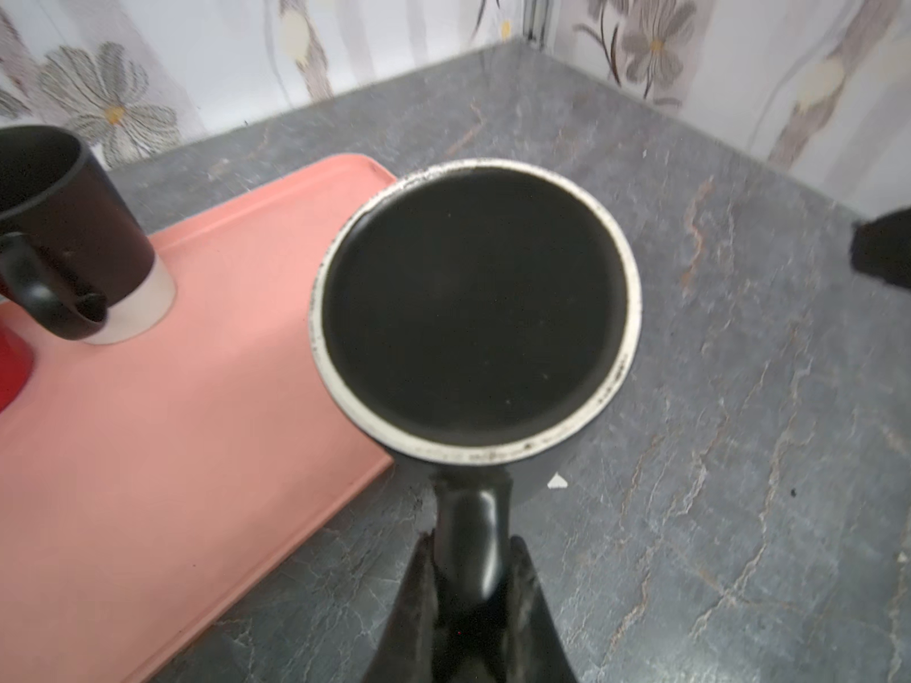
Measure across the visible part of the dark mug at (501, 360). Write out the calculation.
Real size ≈ 6.4 cm
Edge pixels: (364, 431), (640, 289)
Size in the image = √((640 − 364)² + (431 − 289)²) = 310 px
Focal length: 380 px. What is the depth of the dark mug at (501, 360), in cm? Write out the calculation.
Distance = focal length × real size / size in the image = 380 × 6.4 / 310 = 7.8 cm
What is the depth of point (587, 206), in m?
0.094
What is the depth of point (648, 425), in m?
0.251
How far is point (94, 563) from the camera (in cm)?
19.4
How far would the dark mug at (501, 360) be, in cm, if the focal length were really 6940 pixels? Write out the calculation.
Distance = focal length × real size / size in the image = 6940 × 6.4 / 310 = 143.3 cm
